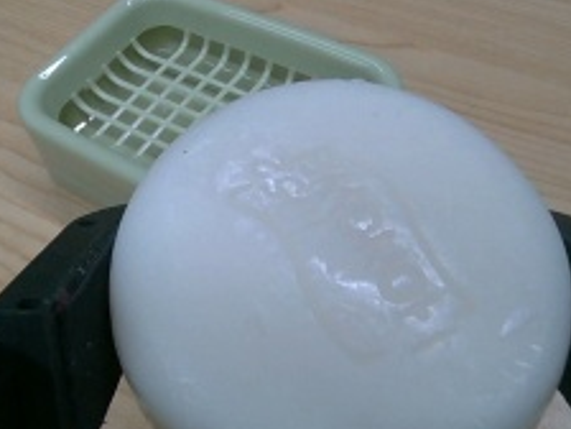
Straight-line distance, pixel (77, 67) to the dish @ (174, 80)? 37 millimeters
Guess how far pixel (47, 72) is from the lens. 198 millimeters
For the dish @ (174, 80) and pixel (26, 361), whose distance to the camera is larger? the dish @ (174, 80)
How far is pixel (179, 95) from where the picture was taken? 220 millimeters
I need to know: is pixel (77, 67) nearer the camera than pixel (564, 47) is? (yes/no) yes
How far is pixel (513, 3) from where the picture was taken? 254 millimeters
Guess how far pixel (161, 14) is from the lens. 221 millimeters
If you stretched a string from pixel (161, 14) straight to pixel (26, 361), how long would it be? 184 millimeters
